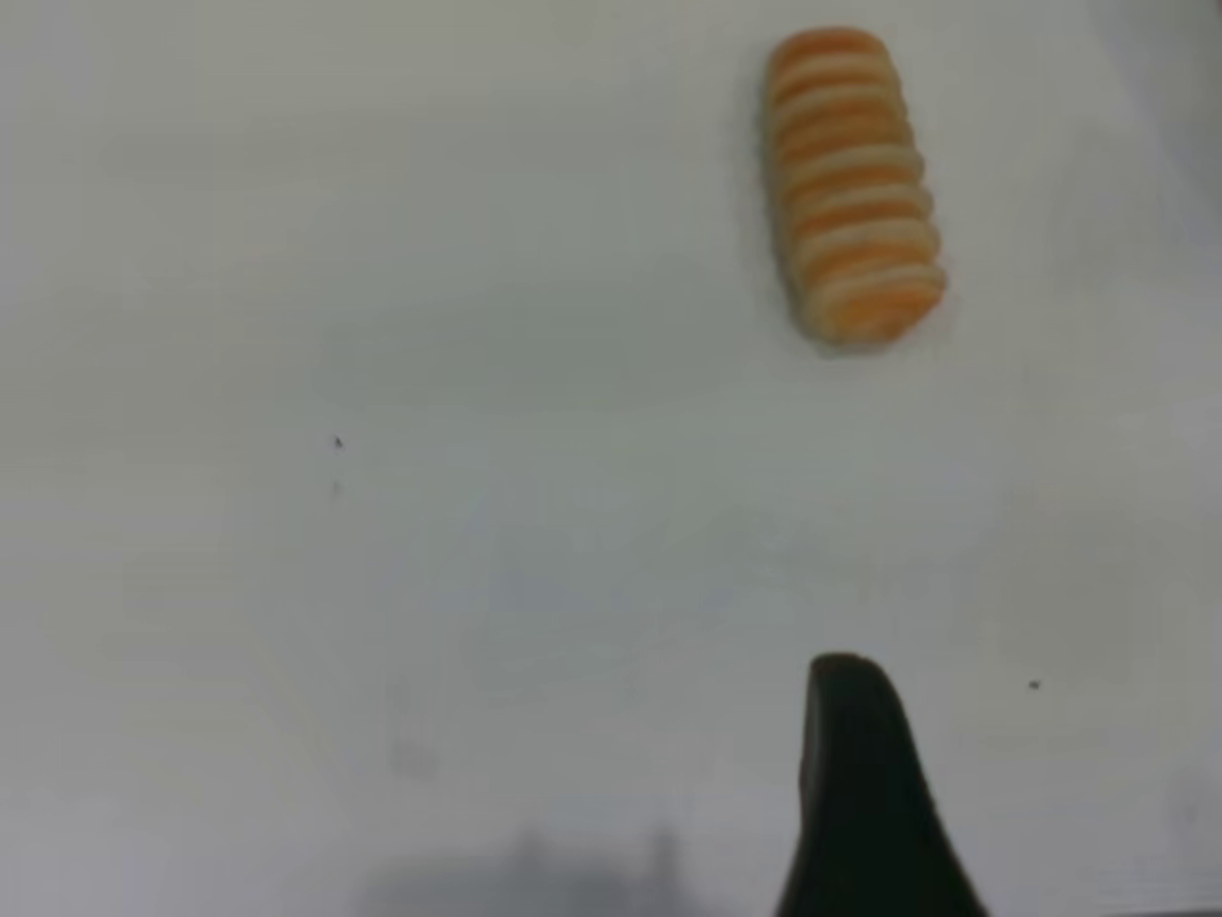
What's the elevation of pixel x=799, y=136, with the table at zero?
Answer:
0.035 meters
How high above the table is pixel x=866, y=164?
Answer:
0.044 meters
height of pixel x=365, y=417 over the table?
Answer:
0.000 meters
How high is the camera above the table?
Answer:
0.471 meters
